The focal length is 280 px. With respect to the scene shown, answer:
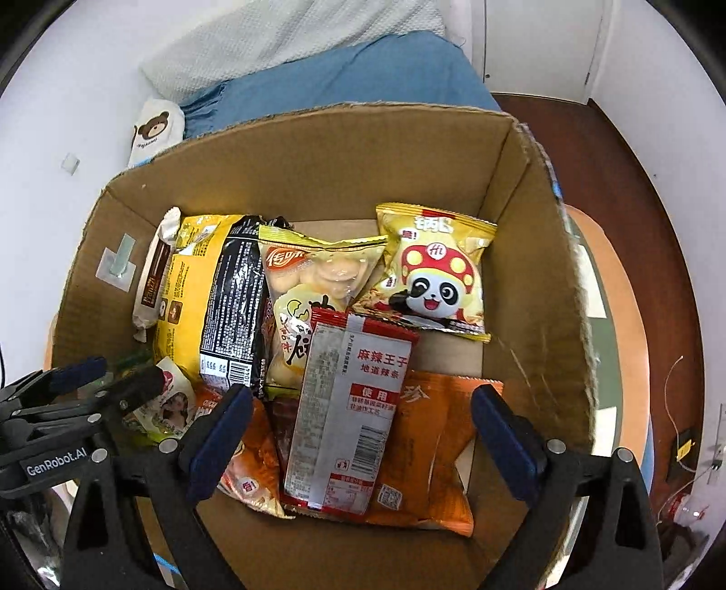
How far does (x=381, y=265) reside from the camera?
0.592 feet

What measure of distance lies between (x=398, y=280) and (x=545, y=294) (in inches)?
3.40

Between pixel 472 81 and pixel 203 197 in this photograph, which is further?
pixel 472 81

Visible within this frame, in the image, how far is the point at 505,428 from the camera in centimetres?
7.8

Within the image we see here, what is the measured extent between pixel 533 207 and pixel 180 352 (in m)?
0.24

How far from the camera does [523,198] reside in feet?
0.41

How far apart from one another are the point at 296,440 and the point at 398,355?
7.9 centimetres

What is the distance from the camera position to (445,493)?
0.417ft

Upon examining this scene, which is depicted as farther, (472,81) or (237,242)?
(472,81)

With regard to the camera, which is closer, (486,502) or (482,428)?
(482,428)

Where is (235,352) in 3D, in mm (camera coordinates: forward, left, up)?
(177, 87, -30)

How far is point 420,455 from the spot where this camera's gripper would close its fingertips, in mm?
56

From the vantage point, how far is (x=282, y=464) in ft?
0.53

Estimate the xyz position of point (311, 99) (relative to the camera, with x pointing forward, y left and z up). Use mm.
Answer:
(780, 177, 738)

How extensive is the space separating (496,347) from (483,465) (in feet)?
0.25

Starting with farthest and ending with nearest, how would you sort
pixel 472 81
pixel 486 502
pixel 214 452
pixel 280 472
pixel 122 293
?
pixel 472 81
pixel 122 293
pixel 280 472
pixel 486 502
pixel 214 452

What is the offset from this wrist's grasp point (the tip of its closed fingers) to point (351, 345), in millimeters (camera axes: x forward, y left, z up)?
(27, 7, 16)

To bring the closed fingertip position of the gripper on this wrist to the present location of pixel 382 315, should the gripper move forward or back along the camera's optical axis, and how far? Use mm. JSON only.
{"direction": "forward", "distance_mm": 36}

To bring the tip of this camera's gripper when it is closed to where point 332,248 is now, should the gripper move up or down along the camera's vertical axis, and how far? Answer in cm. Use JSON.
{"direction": "up", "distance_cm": 7.3}

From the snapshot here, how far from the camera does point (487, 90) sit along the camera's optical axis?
0.65m

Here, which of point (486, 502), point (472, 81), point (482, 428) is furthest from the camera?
point (472, 81)

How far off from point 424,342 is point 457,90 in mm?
872

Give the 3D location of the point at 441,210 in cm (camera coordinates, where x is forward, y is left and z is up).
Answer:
(17.9, -5.5, 6.7)

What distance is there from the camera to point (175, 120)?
85.3 cm

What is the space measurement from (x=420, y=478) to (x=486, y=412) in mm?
70

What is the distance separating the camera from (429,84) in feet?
2.20

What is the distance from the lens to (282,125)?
0.13 metres
